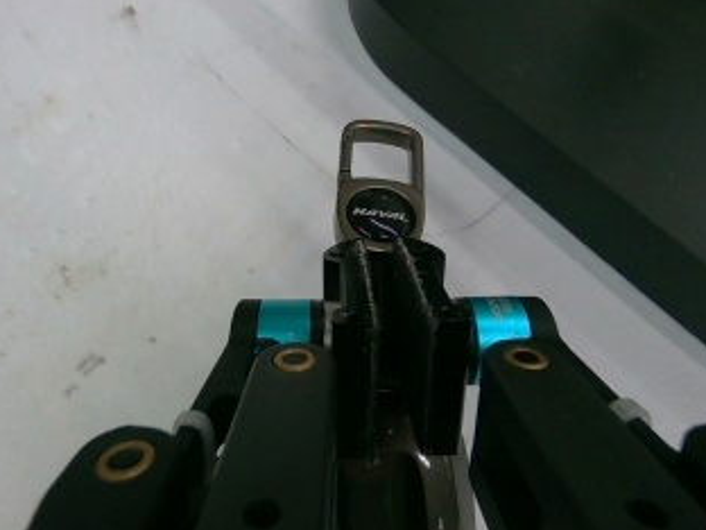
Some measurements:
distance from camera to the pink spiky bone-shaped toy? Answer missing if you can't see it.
missing
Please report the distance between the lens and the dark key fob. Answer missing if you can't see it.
11.9 cm
